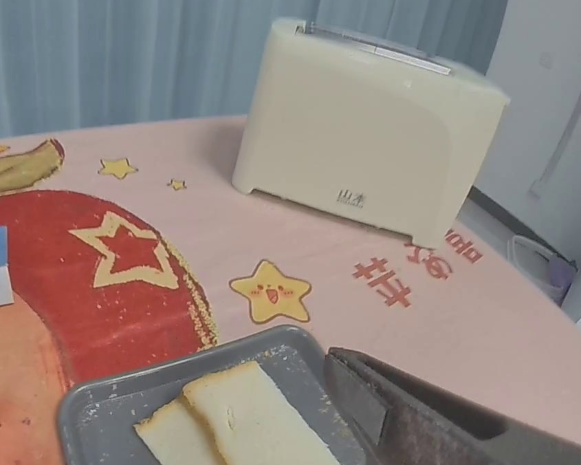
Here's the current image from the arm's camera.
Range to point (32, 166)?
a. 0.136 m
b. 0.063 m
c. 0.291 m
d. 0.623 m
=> c.
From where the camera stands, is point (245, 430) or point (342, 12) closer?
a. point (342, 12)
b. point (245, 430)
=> b.
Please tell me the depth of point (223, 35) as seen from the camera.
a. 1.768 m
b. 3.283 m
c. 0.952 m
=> c.
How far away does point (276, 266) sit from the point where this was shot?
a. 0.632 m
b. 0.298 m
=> b.
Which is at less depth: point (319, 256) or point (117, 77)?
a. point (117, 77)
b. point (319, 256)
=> b.
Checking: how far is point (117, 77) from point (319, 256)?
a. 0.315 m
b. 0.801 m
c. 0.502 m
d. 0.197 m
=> b.
